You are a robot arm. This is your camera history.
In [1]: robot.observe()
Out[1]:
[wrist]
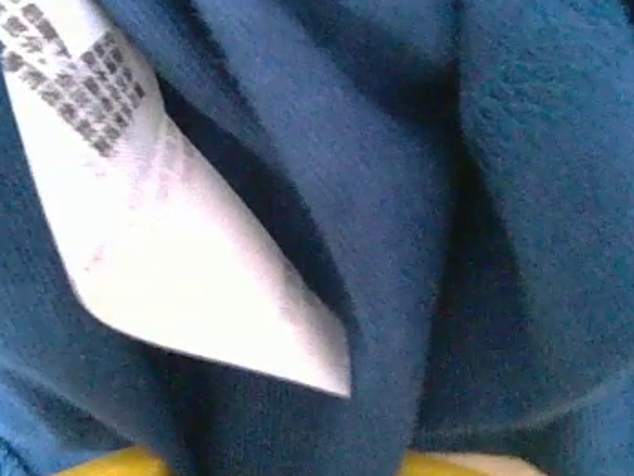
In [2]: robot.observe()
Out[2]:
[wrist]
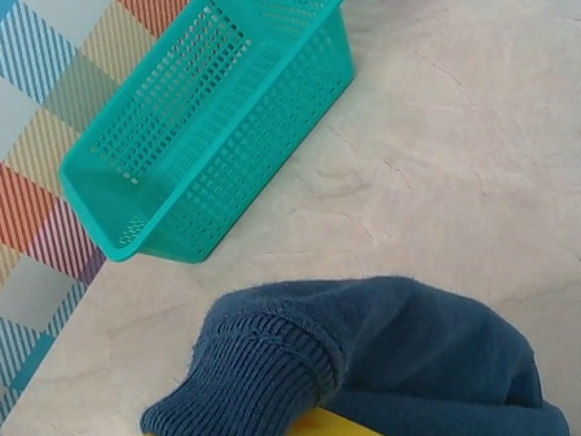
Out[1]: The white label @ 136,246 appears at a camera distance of 72 millimetres.
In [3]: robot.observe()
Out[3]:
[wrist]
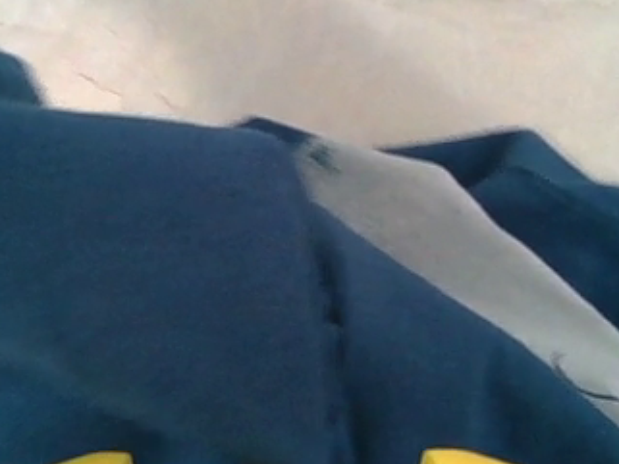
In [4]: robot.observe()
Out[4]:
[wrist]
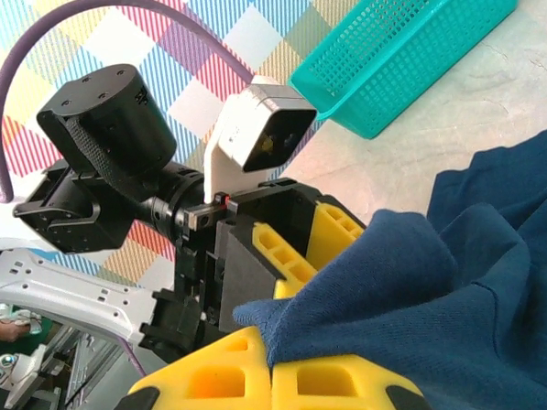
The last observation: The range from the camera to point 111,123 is 204 millimetres.
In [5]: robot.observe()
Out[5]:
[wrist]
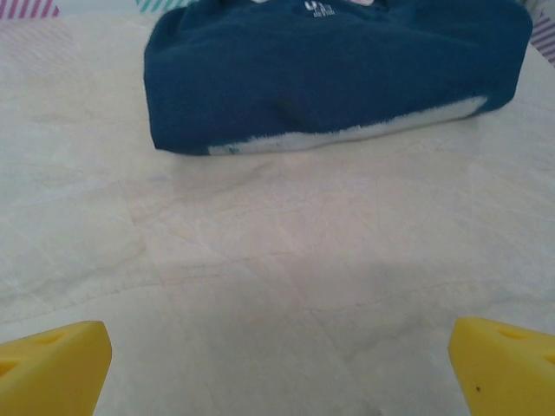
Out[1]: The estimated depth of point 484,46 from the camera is 68 millimetres.
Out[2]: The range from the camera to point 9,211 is 617 millimetres.
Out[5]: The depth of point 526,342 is 74 millimetres.
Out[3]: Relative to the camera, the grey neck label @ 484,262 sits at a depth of 228 millimetres.
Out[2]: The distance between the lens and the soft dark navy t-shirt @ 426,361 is 117 millimetres.
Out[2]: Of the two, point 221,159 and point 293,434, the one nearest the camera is point 293,434.
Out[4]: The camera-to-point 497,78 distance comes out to 474 millimetres.
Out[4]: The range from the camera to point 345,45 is 702 millimetres.
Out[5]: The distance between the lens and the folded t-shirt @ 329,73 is 210 millimetres.
